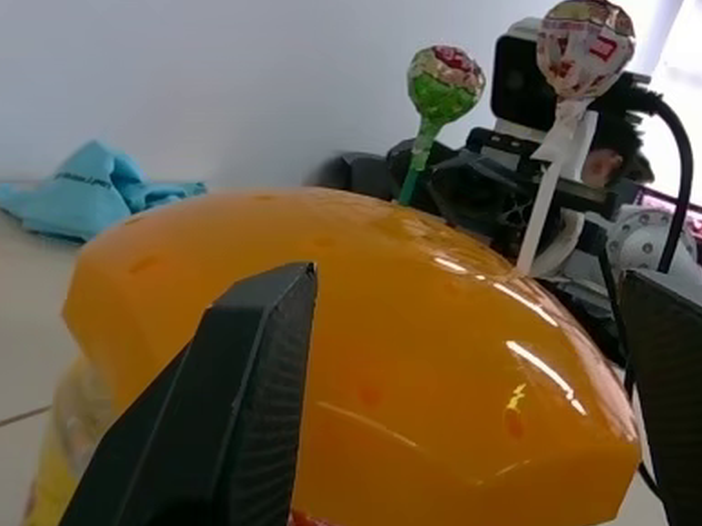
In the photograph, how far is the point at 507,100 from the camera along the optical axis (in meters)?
0.35

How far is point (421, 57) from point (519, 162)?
0.290ft

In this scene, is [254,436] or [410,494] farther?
[410,494]

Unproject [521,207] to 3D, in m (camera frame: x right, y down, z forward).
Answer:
(0.075, -0.025, 0.314)

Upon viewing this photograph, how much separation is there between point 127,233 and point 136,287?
0.91 inches

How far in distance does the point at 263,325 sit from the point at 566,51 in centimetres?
15.0

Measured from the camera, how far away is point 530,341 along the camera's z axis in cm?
15.8

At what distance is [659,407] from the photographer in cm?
8.8

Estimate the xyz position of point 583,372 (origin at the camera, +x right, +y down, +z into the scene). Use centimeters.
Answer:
(5.3, 2.5, 16.2)

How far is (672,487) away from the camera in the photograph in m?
0.08

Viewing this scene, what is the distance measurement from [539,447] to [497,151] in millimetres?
208

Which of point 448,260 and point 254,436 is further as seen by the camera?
point 448,260

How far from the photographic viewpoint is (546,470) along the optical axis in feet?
0.47

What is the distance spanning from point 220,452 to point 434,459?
77mm

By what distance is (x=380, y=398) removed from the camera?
0.444ft

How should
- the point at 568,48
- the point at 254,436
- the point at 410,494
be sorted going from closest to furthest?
the point at 254,436 < the point at 410,494 < the point at 568,48

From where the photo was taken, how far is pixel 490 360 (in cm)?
14.7

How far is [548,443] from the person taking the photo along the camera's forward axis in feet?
0.47

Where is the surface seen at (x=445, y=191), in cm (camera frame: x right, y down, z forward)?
(4.0, -3.1, 30.8)

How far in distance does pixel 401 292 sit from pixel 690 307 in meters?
0.08

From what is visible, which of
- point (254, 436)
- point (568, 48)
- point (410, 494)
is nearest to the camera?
point (254, 436)

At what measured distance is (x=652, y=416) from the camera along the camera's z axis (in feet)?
0.30
